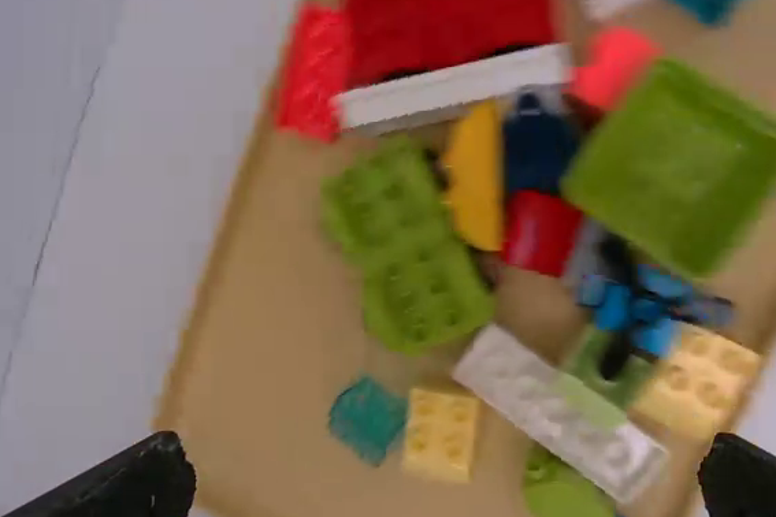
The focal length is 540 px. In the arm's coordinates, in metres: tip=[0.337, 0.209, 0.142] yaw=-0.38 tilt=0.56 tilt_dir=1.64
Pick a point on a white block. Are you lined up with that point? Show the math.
White block: pixel (561, 412)
Spot straight below the gripper: (533, 357)
Error right in the image ≈ 0.012 m
Error up in the image ≈ -0.025 m
Image right, in the arm's axes = (cos(yaw), sin(yaw)) = (cos(-0.38), sin(-0.38)) = (0.929, -0.371)
Image up, in the arm's axes = (-sin(yaw), cos(yaw)) = (0.371, 0.929)
Move = error right * image right + error up * image up = 0.012 * (0.929, -0.371) + (-0.025) * (0.371, 0.929) = (0.002, -0.028) m
Goal = tip + move = (0.337, 0.209) + (0.002, -0.028) = (0.339, 0.181) m
Length of the move = sqrt(0.002^2 + (-0.028)^2) = 0.028 m
Lined up (within 0.02 m)? 0.028 >= 0.02, so no
